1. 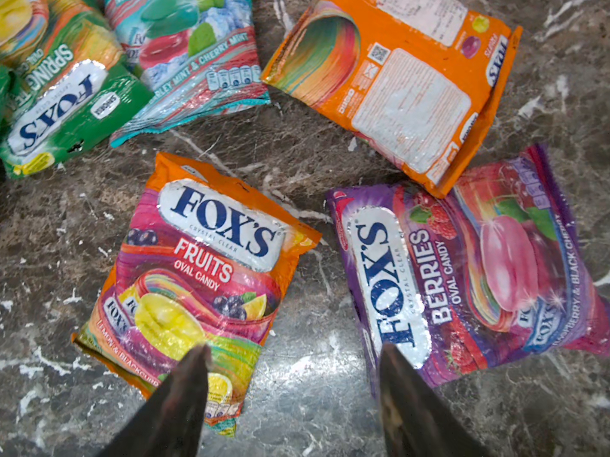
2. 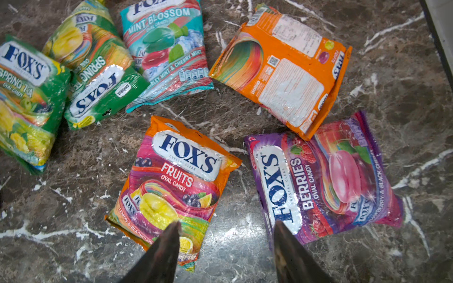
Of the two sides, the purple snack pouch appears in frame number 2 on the right.
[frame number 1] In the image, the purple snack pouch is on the right.
